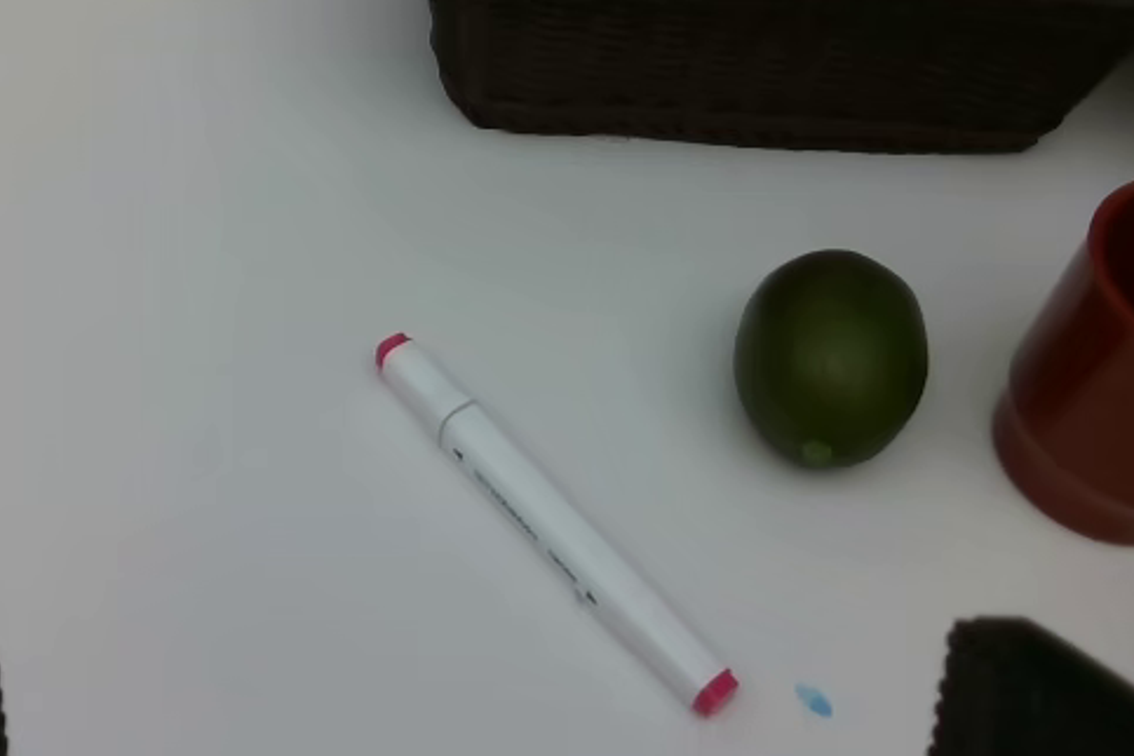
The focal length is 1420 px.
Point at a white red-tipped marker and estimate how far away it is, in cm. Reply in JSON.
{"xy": [555, 524], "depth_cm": 44.1}
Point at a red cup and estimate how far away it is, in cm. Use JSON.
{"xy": [1097, 379], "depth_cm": 41.4}
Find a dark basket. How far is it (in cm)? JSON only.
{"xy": [726, 59], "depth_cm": 51.7}
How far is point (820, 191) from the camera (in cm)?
56.8
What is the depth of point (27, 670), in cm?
40.6
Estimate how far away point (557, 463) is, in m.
0.47
